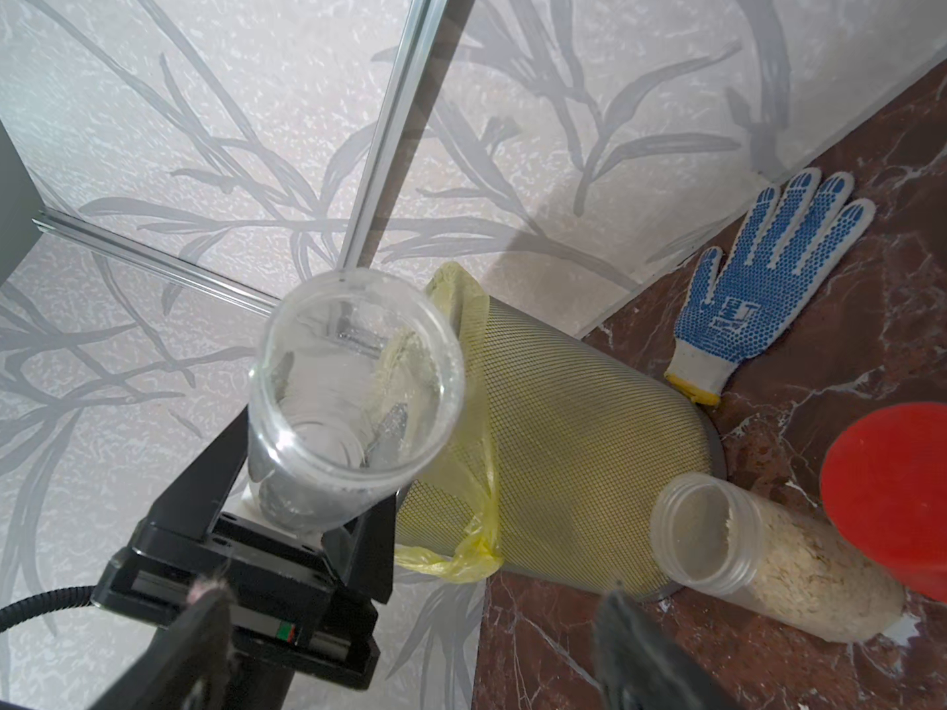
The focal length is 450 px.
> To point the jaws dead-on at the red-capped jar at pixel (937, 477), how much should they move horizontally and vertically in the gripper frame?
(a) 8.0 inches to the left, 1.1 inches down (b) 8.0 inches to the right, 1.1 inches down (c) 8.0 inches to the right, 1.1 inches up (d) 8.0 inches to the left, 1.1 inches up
(b)
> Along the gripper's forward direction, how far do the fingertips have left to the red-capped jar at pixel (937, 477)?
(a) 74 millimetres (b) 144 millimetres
(a)
